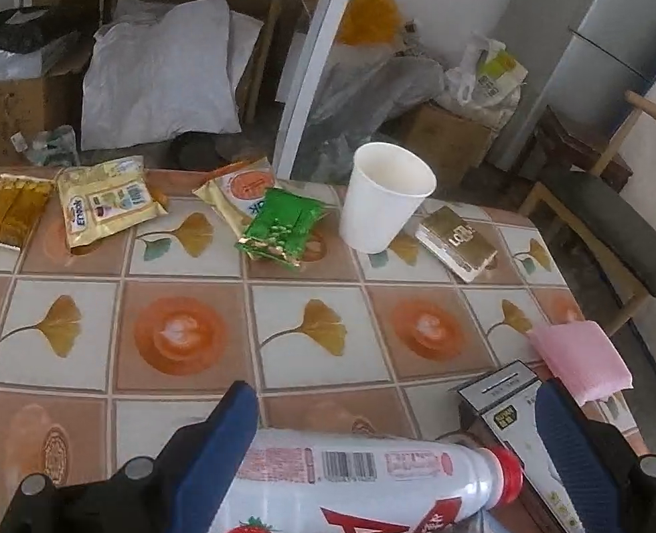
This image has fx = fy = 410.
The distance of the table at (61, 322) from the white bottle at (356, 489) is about 227 mm.
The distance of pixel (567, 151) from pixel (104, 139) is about 1471 mm.
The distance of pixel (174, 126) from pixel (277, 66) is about 453 mm.
